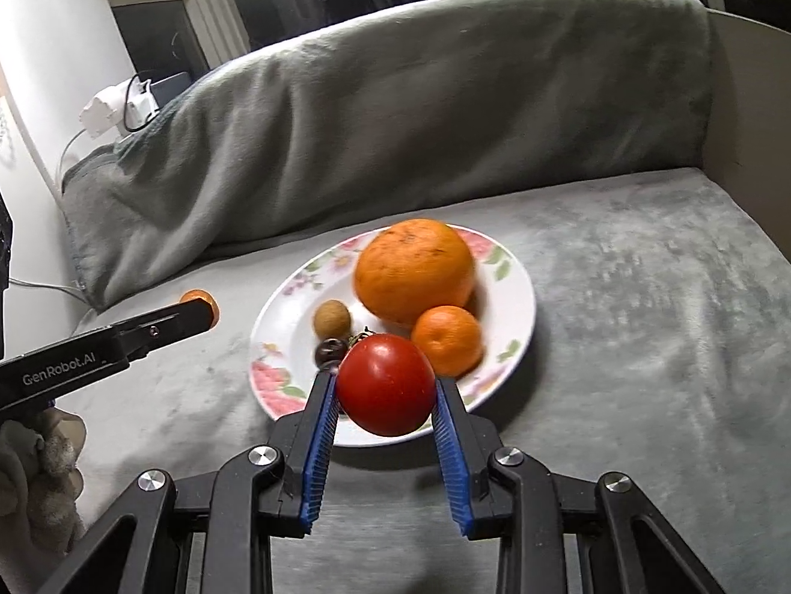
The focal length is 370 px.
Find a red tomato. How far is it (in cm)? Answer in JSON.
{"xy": [385, 378], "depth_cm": 10.4}
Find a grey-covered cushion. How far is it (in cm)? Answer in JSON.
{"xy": [492, 92], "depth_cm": 27.7}
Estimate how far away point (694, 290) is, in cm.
18.0
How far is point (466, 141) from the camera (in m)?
0.311
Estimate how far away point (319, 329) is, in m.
0.236
